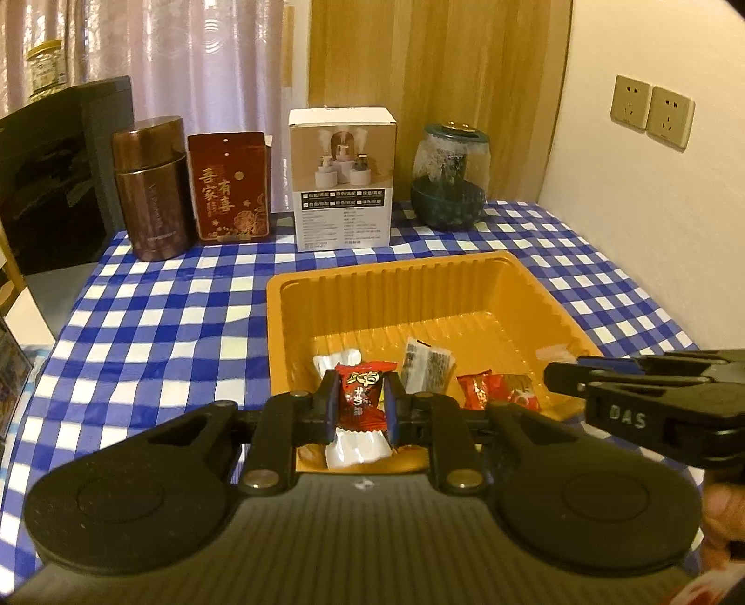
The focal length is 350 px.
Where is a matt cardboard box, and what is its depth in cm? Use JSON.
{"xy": [342, 150], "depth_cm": 40.9}
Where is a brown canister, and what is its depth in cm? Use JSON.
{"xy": [151, 166], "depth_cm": 38.1}
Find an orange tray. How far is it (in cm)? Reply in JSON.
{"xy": [482, 307], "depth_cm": 39.7}
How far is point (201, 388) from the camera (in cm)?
29.0
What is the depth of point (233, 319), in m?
0.368
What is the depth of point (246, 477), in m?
0.059
